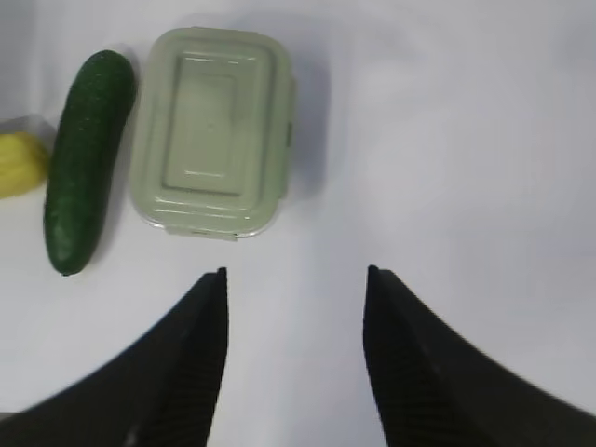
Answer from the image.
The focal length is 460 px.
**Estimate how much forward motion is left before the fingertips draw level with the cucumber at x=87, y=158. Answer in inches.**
That'd be 8.7 in.

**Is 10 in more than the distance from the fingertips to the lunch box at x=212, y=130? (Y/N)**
Y

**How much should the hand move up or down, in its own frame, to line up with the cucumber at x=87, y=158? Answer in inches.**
The gripper should go 1.3 in down.

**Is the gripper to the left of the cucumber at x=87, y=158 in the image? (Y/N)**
N

